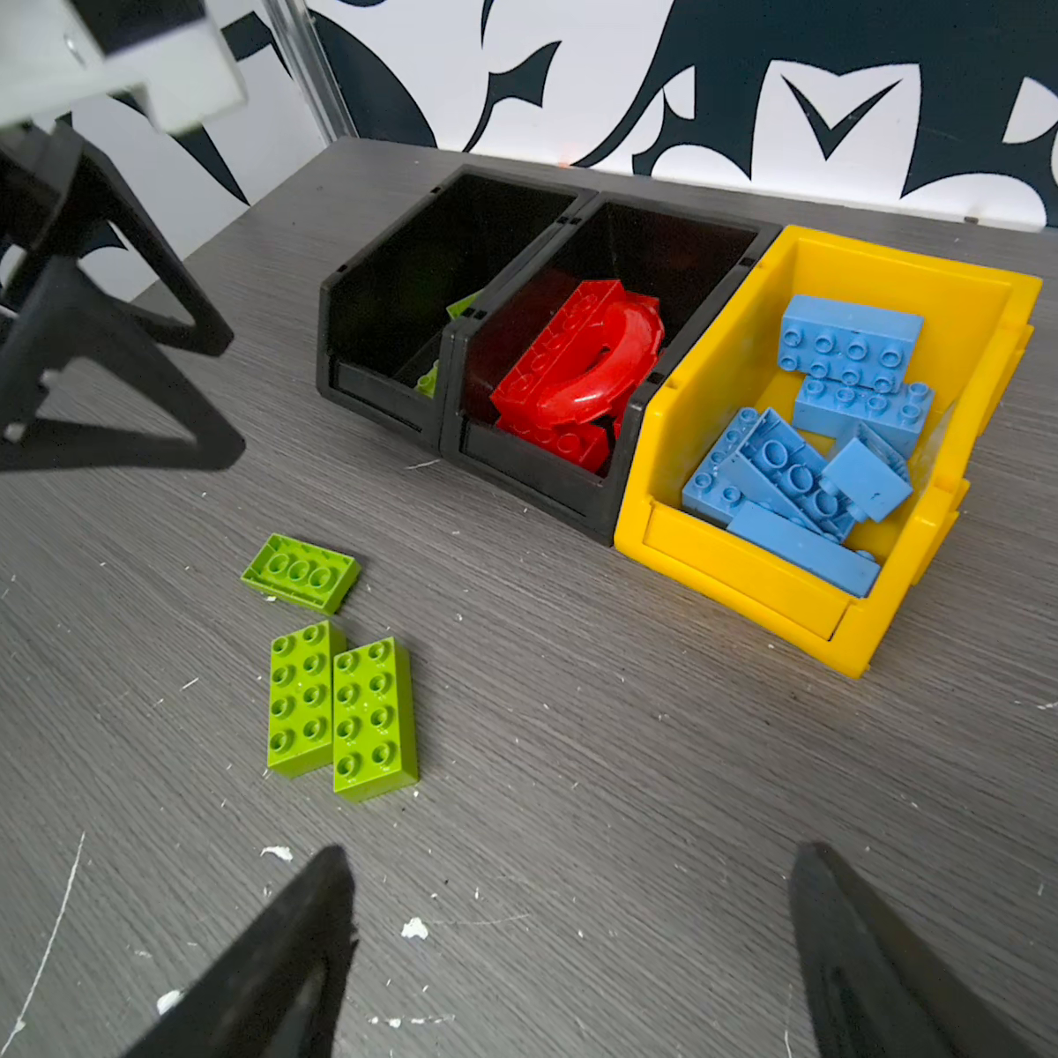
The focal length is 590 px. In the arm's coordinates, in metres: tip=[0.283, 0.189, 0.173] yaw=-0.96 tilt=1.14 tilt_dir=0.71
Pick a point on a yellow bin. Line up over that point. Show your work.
Yellow bin: pixel (738, 568)
Going straight down, the gripper lands at: (664, 960)
Error right in the image ≈ 0.048 m
Error up in the image ≈ 0.128 m
Image right, in the arm's axes = (cos(yaw), sin(yaw)) = (cos(-0.96), sin(-0.96)) = (0.574, -0.819)
Image up, in the arm's axes = (-sin(yaw), cos(yaw)) = (0.819, 0.574)
Move = error right * image right + error up * image up = 0.048 * (0.574, -0.819) + 0.128 * (0.819, 0.574) = (0.132, 0.034) m
Goal = tip + move = (0.283, 0.189) + (0.132, 0.034) = (0.415, 0.223) m
Length of the move = sqrt(0.132^2 + 0.034^2) = 0.136 m
Lined up before moving (within 0.02 m)? 0.136 >= 0.02, so no
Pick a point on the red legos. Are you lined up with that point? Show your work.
Red legos: pixel (577, 367)
Going straight down, the gripper lands at: (664, 960)
Error right in the image ≈ -0.019 m
Error up in the image ≈ 0.261 m
Image right, in the arm's axes = (cos(yaw), sin(yaw)) = (cos(-0.96), sin(-0.96)) = (0.574, -0.819)
Image up, in the arm's axes = (-sin(yaw), cos(yaw)) = (0.819, 0.574)
Move = error right * image right + error up * image up = -0.019 * (0.574, -0.819) + 0.261 * (0.819, 0.574) = (0.203, 0.165) m
Goal = tip + move = (0.283, 0.189) + (0.203, 0.165) = (0.486, 0.354) m
Length of the move = sqrt(0.203^2 + 0.165^2) = 0.262 m
Lined up (within 0.02 m)? 0.262 >= 0.02, so no
